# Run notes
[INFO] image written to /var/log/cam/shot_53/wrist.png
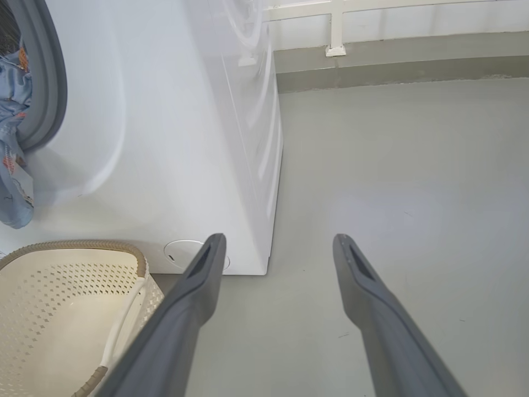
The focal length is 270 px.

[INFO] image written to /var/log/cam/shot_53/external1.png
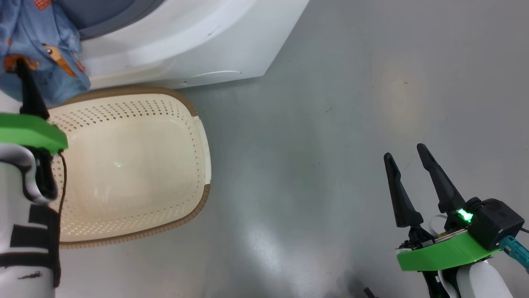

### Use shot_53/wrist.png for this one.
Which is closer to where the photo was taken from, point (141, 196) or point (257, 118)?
point (141, 196)

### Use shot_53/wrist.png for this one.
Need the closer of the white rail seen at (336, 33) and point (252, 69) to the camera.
point (252, 69)

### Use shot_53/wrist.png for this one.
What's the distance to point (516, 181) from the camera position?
0.502 m

